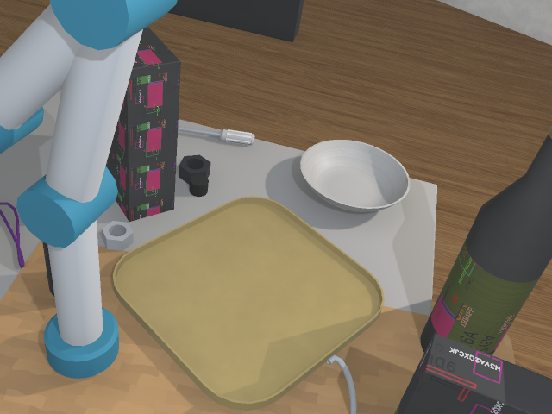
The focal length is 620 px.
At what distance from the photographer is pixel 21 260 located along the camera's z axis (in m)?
0.692

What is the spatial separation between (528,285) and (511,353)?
0.157 meters

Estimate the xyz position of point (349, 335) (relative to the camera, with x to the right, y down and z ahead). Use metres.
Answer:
(0.080, 0.139, 0.666)

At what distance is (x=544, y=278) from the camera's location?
1.931m

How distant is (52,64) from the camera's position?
1.258 ft

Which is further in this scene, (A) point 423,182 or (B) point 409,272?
(A) point 423,182

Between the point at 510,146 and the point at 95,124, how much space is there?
2.358 m

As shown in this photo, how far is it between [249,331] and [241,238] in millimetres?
144

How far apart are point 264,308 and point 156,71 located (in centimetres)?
28.3

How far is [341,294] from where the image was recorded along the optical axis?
723mm

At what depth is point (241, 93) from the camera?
2.517 metres

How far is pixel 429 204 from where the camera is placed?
884mm

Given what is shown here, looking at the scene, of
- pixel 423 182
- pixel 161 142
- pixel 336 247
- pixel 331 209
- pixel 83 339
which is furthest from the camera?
pixel 423 182

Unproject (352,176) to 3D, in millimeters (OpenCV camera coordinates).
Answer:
(111, -45, 902)

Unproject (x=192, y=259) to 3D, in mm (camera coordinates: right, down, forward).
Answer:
(-99, 62, 732)

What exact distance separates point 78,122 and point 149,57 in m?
0.269

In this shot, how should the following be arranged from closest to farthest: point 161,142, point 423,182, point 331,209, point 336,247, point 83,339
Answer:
point 83,339 < point 161,142 < point 336,247 < point 331,209 < point 423,182

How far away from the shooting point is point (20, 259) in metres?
0.694

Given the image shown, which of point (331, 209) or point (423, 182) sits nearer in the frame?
point (331, 209)

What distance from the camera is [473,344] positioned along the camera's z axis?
626 mm

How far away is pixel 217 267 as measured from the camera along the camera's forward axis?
0.727 metres

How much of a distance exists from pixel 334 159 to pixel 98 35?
1.940ft
